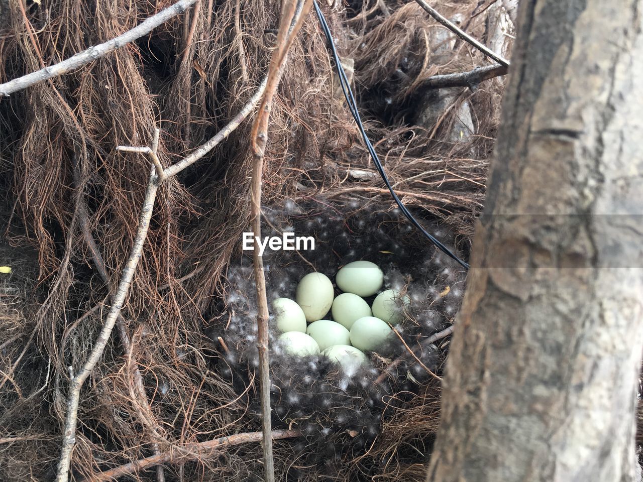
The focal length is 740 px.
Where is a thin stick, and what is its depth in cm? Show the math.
Pixel: (219, 134)
Edge pixels: (168, 176), (266, 79)
Size in the image = sqrt((266 - 168)^2 + (176 - 79)^2) = 138 px
Real size: about 14.7 cm
Depth = focal length * real size / size in the image = 740 * 14.7 / 138 = 78.8 cm
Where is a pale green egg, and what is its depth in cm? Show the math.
Pixel: (314, 295)
Edge pixels: (313, 321), (316, 272)
Size in the image = sqrt((316 - 313)^2 + (321 - 272)^2) = 49 px
Real size: about 6.0 cm
Depth = focal length * real size / size in the image = 740 * 6.0 / 49 = 90.6 cm
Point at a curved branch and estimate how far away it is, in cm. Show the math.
Pixel: (465, 78)
Edge pixels: (420, 85), (508, 69)
Size in the image = sqrt((508 - 420)^2 + (85 - 69)^2) = 89 px
Real size: about 12.2 cm
Depth = focal length * real size / size in the image = 740 * 12.2 / 89 = 101.4 cm
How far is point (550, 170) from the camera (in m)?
0.468
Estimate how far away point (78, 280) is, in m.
0.812
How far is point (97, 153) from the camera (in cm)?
80.0
